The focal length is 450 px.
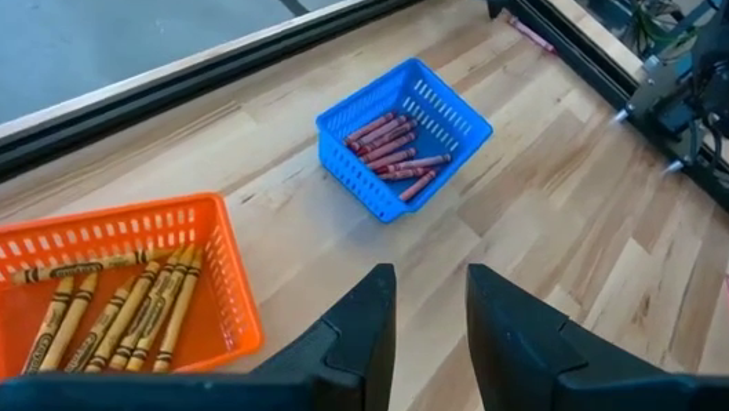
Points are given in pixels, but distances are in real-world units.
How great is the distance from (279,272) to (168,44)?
56.97 inches

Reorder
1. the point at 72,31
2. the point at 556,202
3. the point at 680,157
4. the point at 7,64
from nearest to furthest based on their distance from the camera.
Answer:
the point at 556,202
the point at 680,157
the point at 7,64
the point at 72,31

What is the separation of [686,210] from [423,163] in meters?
0.412

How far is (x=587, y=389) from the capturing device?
0.170 ft

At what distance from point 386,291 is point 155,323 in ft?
0.870

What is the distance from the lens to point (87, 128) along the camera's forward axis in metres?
0.353

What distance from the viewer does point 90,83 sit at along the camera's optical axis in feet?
4.500

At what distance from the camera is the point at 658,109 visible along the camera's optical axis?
2.027ft

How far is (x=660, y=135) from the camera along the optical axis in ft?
2.052

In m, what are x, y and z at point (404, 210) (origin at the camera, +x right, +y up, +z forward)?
(0.033, -0.004, 0.363)

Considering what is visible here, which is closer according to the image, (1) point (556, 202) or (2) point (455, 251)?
(2) point (455, 251)

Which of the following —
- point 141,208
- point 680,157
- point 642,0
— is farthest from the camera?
point 642,0

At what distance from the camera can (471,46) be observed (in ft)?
1.974

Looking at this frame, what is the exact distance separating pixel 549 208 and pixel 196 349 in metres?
0.387

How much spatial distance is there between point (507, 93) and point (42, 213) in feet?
1.672

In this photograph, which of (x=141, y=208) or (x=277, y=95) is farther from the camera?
(x=277, y=95)

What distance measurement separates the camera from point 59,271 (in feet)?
0.979

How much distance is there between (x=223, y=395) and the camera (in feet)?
0.113

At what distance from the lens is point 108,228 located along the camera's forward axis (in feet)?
0.964

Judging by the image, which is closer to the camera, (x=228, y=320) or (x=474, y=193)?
(x=228, y=320)

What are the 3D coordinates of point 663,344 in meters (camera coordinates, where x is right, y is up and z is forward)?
(0.320, -0.148, 0.453)

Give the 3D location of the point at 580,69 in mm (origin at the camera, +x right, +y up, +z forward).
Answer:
(330, 207, 658)

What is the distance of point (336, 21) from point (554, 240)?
34.8cm
